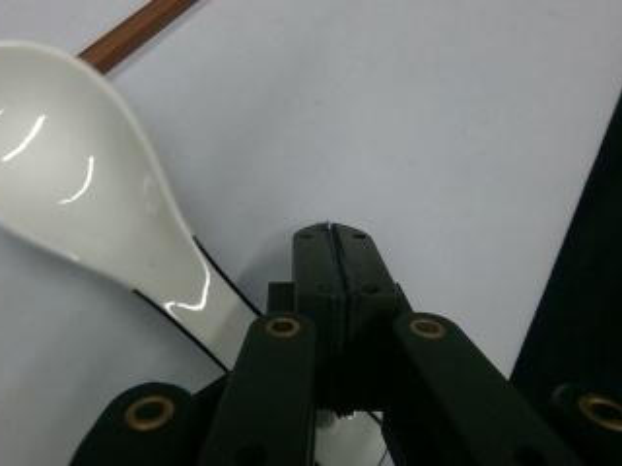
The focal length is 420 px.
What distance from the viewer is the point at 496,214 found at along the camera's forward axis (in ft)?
0.407

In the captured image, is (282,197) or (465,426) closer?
(465,426)

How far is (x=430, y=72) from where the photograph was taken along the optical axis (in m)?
0.136

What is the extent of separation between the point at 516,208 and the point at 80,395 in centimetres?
12.6

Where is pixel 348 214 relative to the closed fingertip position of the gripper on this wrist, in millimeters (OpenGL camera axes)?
(5, 12, -5)

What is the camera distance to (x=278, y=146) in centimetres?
12.1

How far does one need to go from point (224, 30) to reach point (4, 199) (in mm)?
83

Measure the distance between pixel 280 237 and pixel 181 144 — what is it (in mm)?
39

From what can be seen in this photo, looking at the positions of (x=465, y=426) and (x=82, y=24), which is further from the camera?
(x=82, y=24)

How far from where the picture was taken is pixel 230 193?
115 mm

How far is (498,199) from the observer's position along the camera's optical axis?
126 mm

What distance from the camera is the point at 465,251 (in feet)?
0.392

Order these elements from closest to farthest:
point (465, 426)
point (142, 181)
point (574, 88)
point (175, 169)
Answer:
point (465, 426) → point (142, 181) → point (175, 169) → point (574, 88)

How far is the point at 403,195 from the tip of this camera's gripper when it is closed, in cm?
2.9

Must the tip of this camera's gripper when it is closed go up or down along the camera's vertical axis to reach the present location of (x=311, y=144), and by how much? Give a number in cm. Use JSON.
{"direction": "up", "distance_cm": 3.2}

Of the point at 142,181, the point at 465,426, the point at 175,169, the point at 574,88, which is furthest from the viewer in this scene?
the point at 574,88

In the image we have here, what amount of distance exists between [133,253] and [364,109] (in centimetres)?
8.0

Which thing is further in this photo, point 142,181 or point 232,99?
point 232,99

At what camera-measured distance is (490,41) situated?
0.468 ft

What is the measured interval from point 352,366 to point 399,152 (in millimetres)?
71

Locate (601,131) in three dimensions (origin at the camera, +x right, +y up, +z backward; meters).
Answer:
(0.092, 0.033, -0.138)

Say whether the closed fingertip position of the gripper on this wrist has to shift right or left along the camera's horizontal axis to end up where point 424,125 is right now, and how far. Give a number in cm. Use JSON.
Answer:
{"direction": "right", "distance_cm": 2.9}

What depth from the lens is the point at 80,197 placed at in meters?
0.085

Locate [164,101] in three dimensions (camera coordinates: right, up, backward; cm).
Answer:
(-4.3, 3.8, -12.0)

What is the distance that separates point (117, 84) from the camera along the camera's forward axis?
120 millimetres

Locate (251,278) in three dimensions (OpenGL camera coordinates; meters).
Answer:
(-0.016, -0.012, -0.109)

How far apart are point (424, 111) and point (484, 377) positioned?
93 mm
